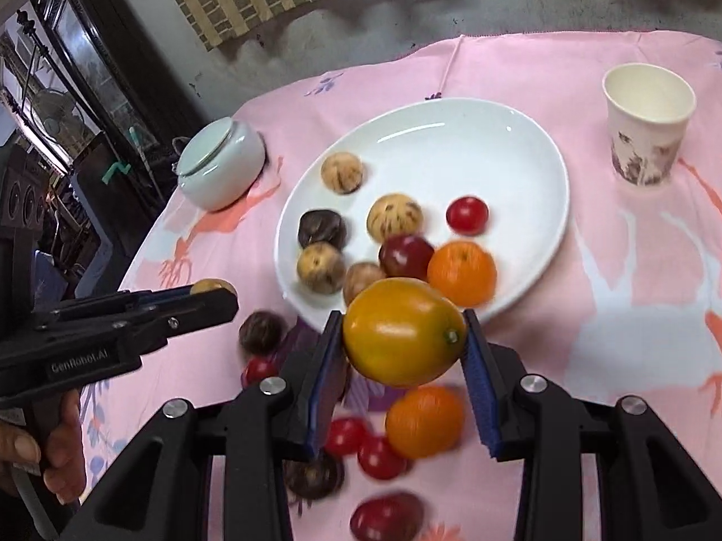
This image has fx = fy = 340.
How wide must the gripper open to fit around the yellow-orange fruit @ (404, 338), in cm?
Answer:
3.7 cm.
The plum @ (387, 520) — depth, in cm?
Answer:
14.4 cm.
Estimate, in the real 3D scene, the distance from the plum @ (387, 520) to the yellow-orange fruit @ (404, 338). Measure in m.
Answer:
0.140 m.
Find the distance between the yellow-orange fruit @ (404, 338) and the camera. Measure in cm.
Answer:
9.7 cm.
